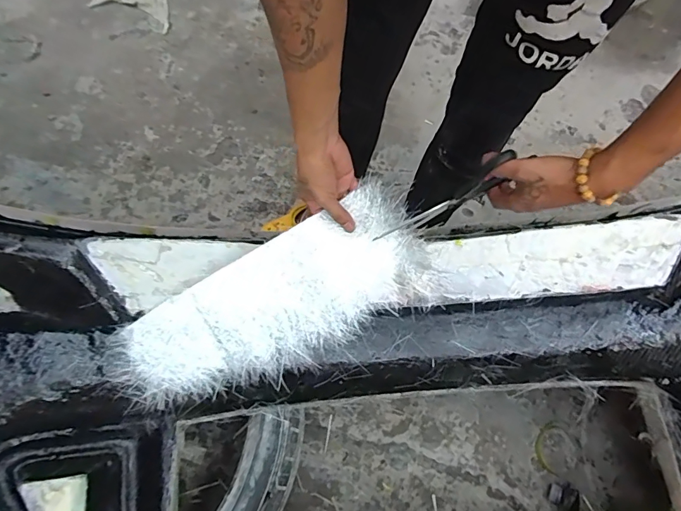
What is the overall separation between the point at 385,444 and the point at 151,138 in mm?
969

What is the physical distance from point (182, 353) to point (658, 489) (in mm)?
912

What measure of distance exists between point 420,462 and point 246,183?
29.89 inches

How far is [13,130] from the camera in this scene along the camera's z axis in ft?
3.702

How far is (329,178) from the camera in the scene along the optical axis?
20.53 inches

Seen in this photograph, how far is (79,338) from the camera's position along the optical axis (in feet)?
1.930

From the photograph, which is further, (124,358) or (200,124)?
(200,124)

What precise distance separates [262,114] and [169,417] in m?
0.878

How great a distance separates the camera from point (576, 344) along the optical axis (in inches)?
27.40

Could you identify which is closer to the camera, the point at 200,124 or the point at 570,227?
the point at 570,227

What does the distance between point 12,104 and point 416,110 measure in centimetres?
113.1

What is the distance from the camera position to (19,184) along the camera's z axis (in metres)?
1.069

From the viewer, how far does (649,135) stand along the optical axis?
37.5cm

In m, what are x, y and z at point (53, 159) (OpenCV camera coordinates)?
(-0.737, -0.246, 1.095)

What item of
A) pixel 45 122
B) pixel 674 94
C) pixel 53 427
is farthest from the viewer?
pixel 45 122

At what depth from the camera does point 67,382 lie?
1.898 ft

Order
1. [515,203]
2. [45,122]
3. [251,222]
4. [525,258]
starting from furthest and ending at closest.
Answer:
1. [45,122]
2. [251,222]
3. [525,258]
4. [515,203]

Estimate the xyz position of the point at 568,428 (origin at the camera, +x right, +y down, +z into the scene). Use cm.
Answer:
(46.1, 34.9, 86.3)

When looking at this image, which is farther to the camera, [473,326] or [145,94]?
[145,94]

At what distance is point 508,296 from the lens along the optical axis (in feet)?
2.138

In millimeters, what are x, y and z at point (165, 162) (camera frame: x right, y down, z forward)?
(-460, -246, 1125)

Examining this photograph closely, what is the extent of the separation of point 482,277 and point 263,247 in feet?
1.114

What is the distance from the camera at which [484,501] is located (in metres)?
0.805
